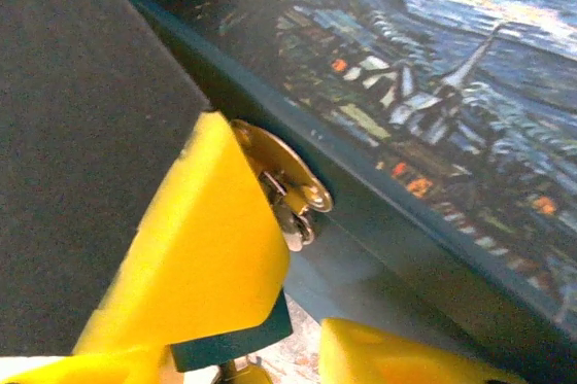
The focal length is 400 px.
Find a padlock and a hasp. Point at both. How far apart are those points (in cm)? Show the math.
Padlock: at (227, 340), depth ≈ 7.5 cm
Hasp: at (289, 172), depth ≈ 7.1 cm
Gap in the image plane ≈ 3.3 cm
Depth gap = 7.5 − 7.1 = 0.4 cm
Total distance = √(gap in the image plane² + depth gap²) = √(3.3² + 0.4²) = 3.3 cm
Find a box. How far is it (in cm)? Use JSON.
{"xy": [453, 95], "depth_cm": 6.7}
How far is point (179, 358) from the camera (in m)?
0.076
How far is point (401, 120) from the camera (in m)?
0.065
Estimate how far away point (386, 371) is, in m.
0.071
